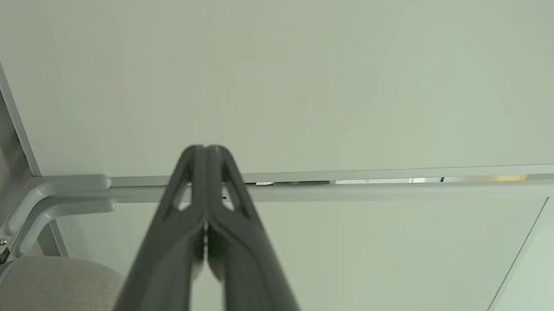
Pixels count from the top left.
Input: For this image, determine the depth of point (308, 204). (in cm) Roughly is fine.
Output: The depth is 97 cm.
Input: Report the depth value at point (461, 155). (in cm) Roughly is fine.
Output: Maybe 94 cm.
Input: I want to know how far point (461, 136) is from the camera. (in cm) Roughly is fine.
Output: Point (461, 136) sits about 91 cm away.
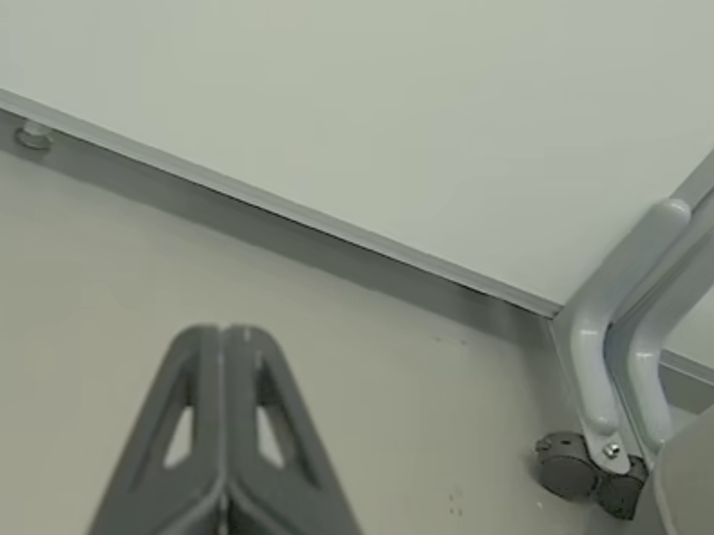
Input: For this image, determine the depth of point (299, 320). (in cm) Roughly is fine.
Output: The depth is 88 cm.
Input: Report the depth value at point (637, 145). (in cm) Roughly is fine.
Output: Maybe 87 cm.
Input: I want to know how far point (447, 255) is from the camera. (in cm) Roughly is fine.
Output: Point (447, 255) sits about 94 cm away.
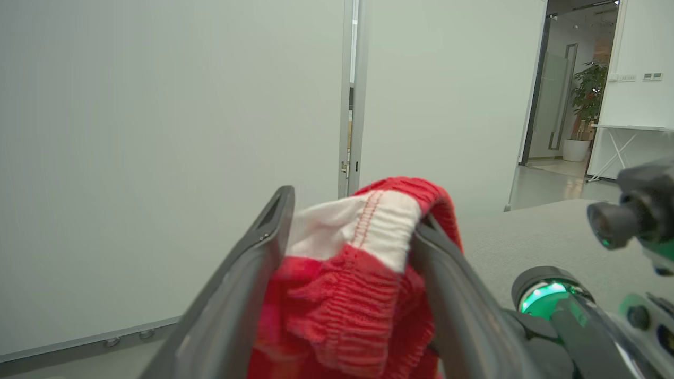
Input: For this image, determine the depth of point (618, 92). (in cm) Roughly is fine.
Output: The depth is 278 cm.
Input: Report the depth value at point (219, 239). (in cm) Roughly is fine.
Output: Maybe 74 cm.
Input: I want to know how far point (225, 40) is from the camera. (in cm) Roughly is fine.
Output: Point (225, 40) sits about 61 cm away.
